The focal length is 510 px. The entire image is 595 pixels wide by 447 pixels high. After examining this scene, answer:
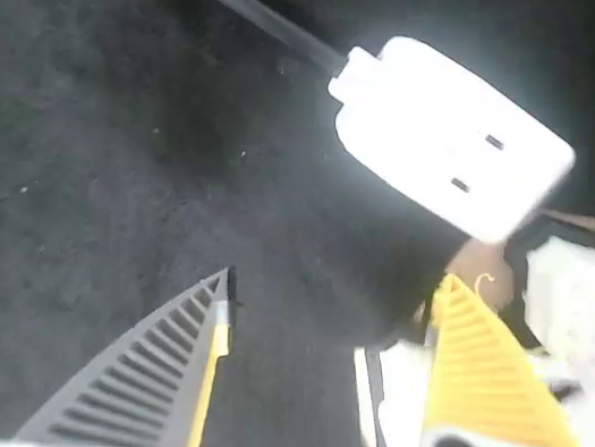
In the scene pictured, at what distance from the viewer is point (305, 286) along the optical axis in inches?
6.57

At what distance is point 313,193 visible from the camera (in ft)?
0.497

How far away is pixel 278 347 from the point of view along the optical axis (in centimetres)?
17.8

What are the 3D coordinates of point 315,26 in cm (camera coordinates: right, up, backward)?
(0.5, 4.9, -12.9)

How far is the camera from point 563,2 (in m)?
0.130

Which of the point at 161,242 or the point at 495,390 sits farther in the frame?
the point at 161,242

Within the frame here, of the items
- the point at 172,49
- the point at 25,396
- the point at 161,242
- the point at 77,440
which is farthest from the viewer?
the point at 25,396

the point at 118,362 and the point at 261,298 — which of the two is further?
the point at 261,298

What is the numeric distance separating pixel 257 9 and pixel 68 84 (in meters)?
0.053

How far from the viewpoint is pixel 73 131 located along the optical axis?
0.456 feet

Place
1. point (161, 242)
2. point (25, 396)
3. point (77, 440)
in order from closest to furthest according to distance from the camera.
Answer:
point (77, 440)
point (161, 242)
point (25, 396)

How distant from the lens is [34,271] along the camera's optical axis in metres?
0.159

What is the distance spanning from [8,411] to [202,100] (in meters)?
0.138

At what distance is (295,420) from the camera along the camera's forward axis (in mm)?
195

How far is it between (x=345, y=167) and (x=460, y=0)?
0.168 feet

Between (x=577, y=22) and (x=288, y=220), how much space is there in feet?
0.304

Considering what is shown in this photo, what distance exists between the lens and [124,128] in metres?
0.139

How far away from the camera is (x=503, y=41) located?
13.4 cm

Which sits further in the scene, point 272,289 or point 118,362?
point 272,289

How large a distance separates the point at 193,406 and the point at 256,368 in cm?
9.2

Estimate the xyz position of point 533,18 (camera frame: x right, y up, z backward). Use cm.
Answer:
(6.0, 5.2, -13.1)

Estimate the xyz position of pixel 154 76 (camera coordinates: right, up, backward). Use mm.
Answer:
(-37, 38, -133)
